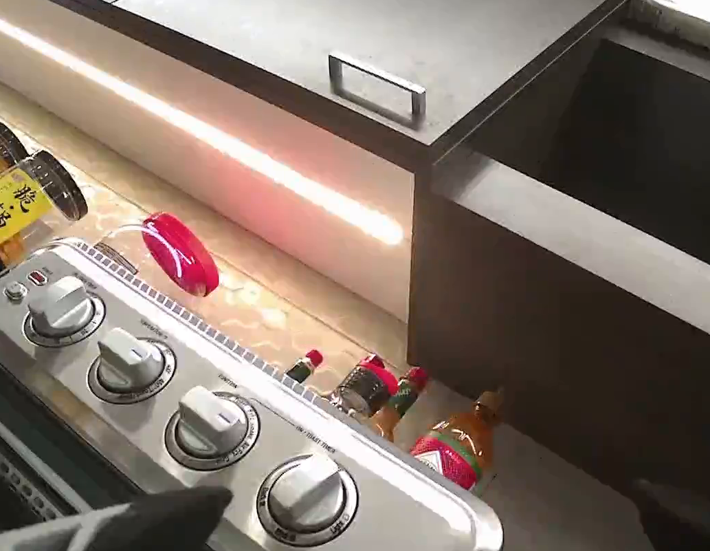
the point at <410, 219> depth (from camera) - 28.3 inches.
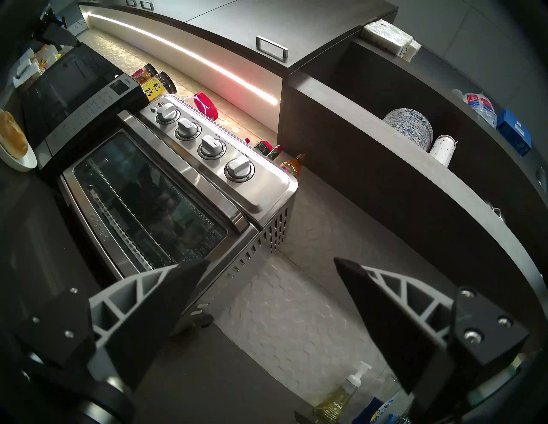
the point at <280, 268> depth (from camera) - 25.9 inches.
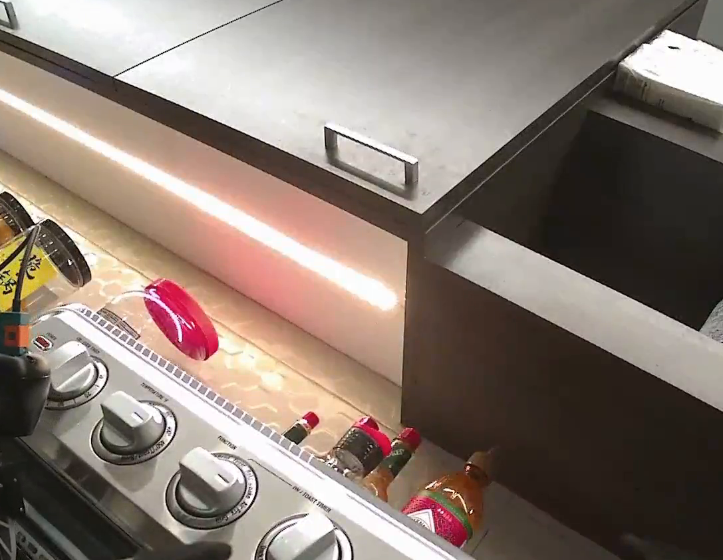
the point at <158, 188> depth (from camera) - 39.3 inches.
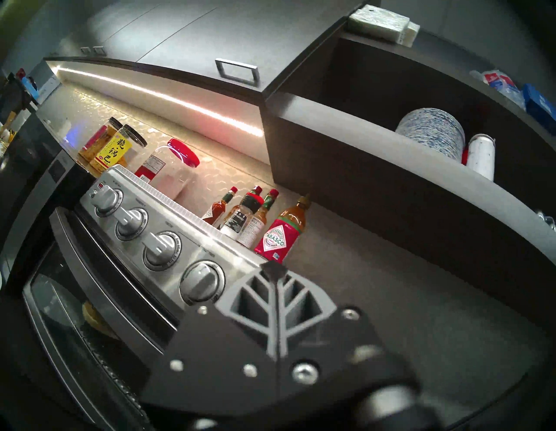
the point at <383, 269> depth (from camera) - 21.8 inches.
